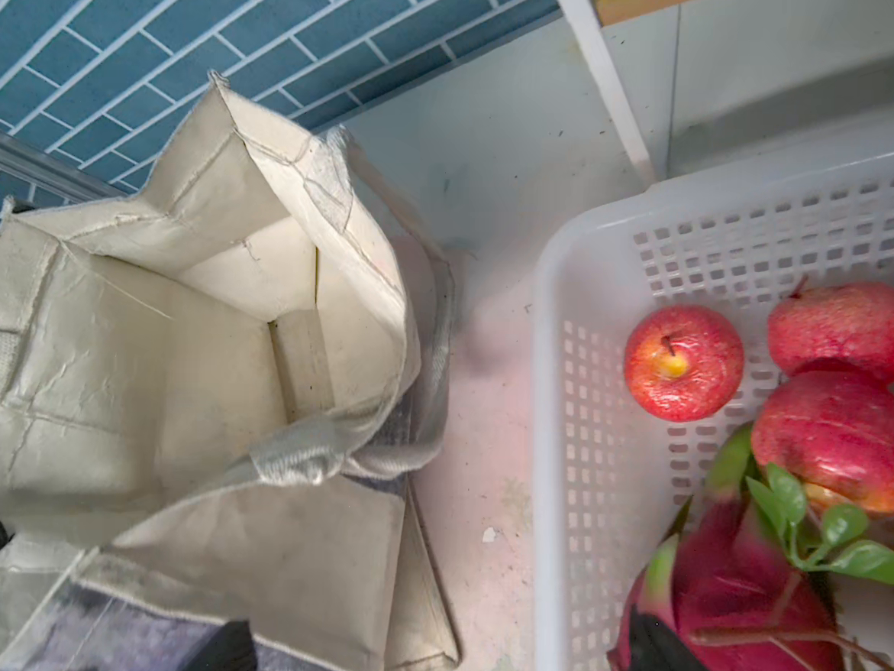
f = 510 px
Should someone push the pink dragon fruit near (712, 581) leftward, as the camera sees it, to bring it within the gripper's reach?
yes
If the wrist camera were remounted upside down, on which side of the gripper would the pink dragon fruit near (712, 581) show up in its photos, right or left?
left
